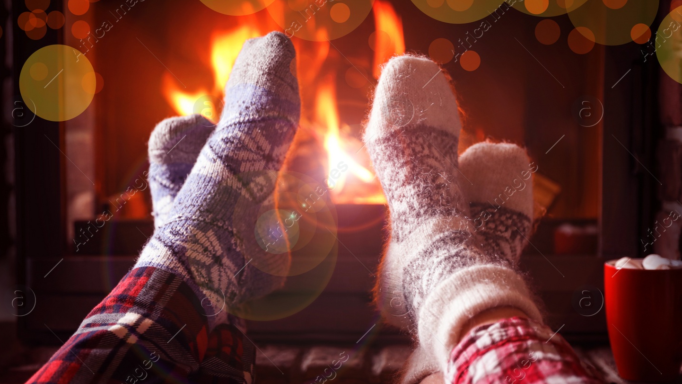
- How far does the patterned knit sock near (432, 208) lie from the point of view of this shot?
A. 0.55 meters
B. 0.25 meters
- A
